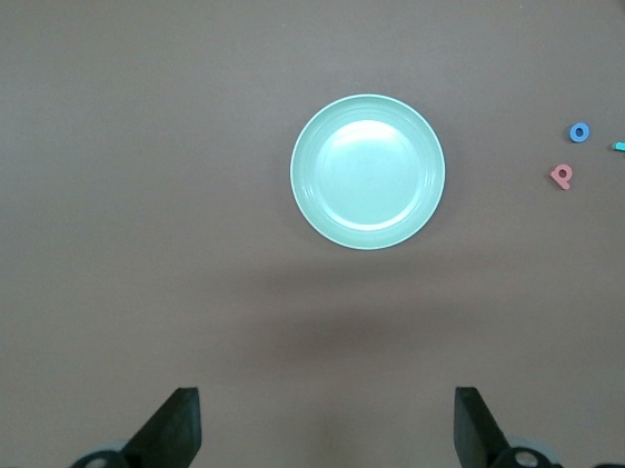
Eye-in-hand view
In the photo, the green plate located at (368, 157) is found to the right of the gripper.
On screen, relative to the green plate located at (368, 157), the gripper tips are lower.
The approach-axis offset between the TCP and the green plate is 16.3 inches.
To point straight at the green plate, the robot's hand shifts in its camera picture up.
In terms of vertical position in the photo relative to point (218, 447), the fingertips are further up.
